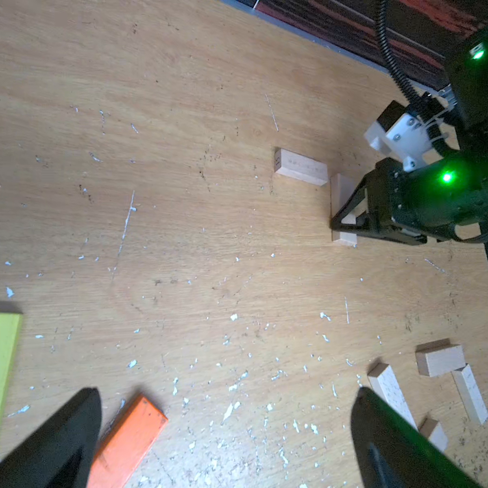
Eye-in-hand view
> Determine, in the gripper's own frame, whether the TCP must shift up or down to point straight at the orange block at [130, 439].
down
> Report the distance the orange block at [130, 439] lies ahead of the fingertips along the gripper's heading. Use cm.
6.2
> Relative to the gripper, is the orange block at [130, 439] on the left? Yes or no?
Yes
